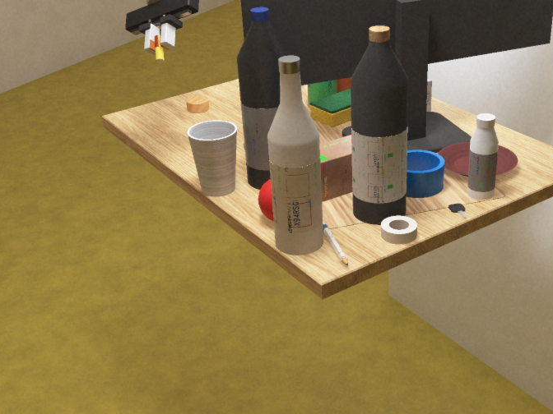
Please compute the straight-line distance between the battery at (159,50) and the surface at (490,143). Answer in a sentence. -> The vector from the battery at (159,50) to the surface at (490,143) has a length of 0.58 m.
What's the camera depth reading for the bottle at (259,92)? Answer in a sentence. -> From the viewpoint of this photo, the bottle at (259,92) is 1.35 m away.
please estimate depth for the battery at (159,50)
Answer in a sentence. -> The battery at (159,50) is at a depth of 1.41 m.
Compute the depth of the surface at (438,98) in camera coordinates. Answer in a sentence. -> The distance between the camera and the surface at (438,98) comes out to 2.09 m.
In this picture, how far from the camera is the surface at (306,178)? Answer in a sentence. -> The surface at (306,178) appears at a camera distance of 1.18 m.
Determine whether the surface at (230,99) or the surface at (131,13) is closer to the camera. Answer in a sentence. -> Comparing how far the surface at (230,99) and the surface at (131,13) are from the camera, the nearer is the surface at (131,13).
So how far away from us is the surface at (449,413) in this picture? Answer in a sentence. -> The picture puts the surface at (449,413) at a depth of 2.11 m.
From this vantage point, how far off is the surface at (220,135)? Answer in a sentence. -> The surface at (220,135) has a depth from the camera of 1.44 m.
